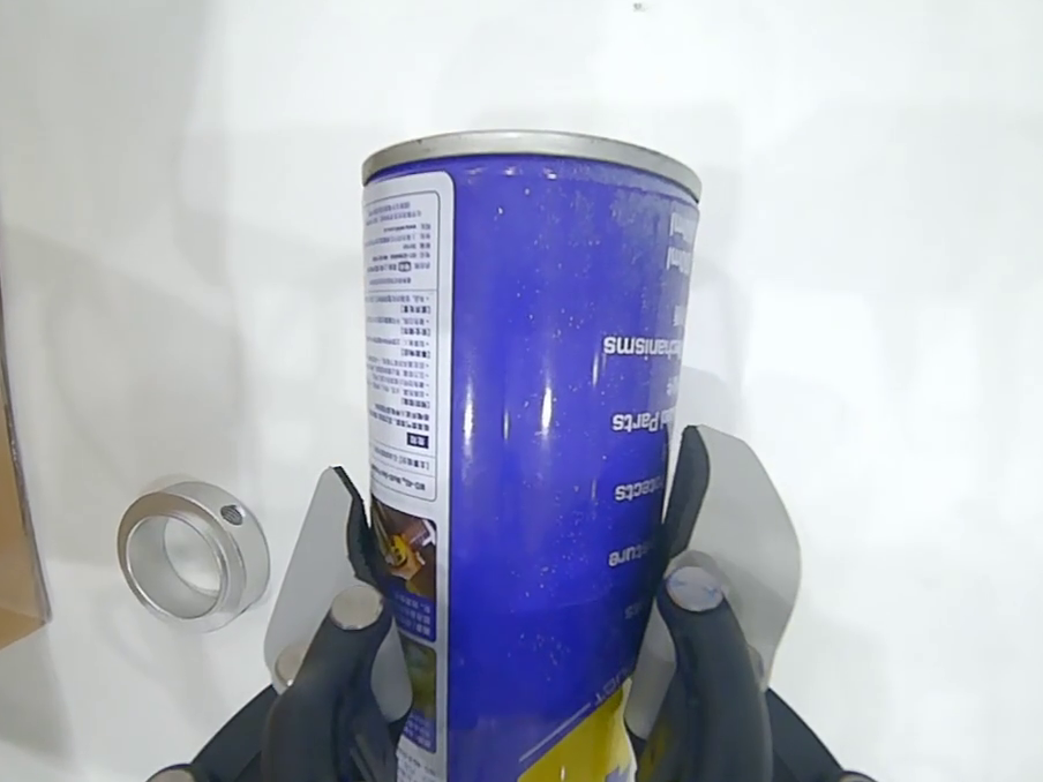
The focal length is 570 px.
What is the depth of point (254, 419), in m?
0.177
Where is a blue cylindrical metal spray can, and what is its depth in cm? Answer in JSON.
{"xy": [531, 352], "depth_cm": 7.8}
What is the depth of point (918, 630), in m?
0.156
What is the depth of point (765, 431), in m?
0.151
